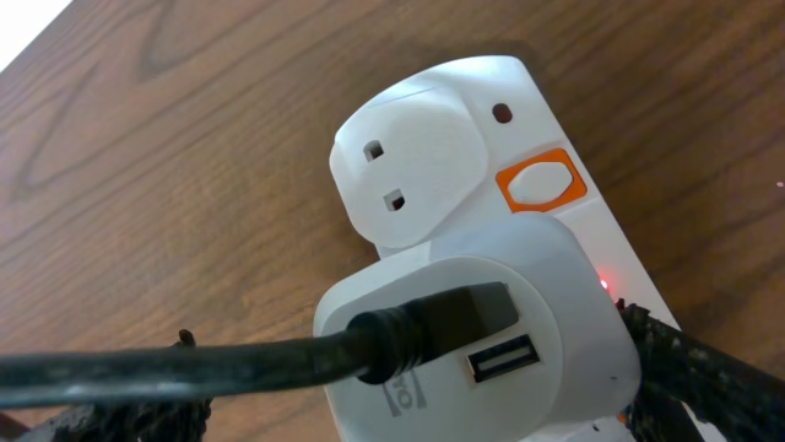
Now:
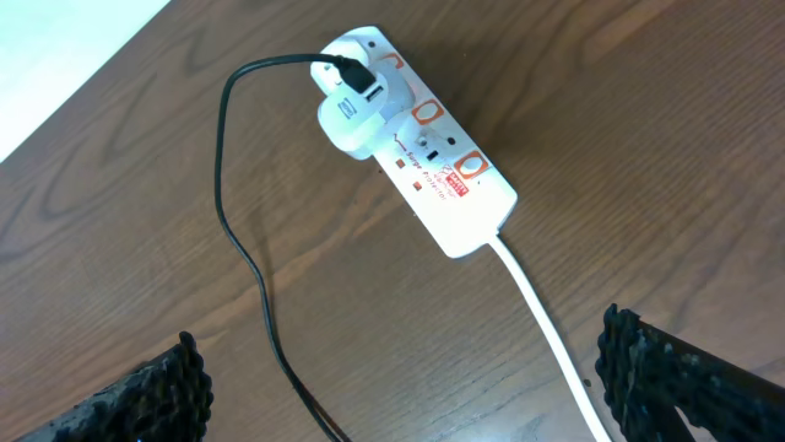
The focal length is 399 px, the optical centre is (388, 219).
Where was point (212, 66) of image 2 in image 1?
[178, 71]
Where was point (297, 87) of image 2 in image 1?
[314, 153]
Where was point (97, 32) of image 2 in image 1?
out of view
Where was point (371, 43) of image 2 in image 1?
[499, 110]
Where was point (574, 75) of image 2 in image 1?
out of view
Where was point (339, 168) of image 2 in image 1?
hidden
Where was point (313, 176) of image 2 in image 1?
hidden
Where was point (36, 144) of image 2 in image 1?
out of view
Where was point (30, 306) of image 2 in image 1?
out of view
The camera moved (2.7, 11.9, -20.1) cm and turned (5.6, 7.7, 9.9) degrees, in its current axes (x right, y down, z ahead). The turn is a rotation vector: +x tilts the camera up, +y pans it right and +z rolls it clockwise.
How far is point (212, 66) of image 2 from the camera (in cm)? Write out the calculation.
Same point in image 1: (178, 71)
Lens distortion: small
Corrected for the turn = (178, 71) rotated by (-5.6, -7.7, -9.9) degrees = (90, 148)
Parallax in x = 90 - 212 = -122 px
Pixels from centre = 90 - 388 = -298 px
Depth = (focal length · move right - pixels from centre · move ahead) / parallax = (399 · 2.7 - (-298) · (-20.1)) / (-122) = (1077.3 - 5989.8) / (-122) = -4912.5 / (-122) = 40.3 cm
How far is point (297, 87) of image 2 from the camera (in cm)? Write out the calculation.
Same point in image 1: (314, 153)
Lens distortion: small
Corrected for the turn = (314, 153) rotated by (-5.6, -7.7, -9.9) degrees = (251, 209)
Parallax in y = 209 - 87 = 122 px
Pixels from centre = 209 - 219 = -10 px
Depth = (focal length · move down - pixels from centre · move ahead) / parallax = (399 · 11.9 - (-10) · (-20.1)) / 122 = (4748.1 - 201) / 122 = 4547.1 / 122 = 37.3 cm
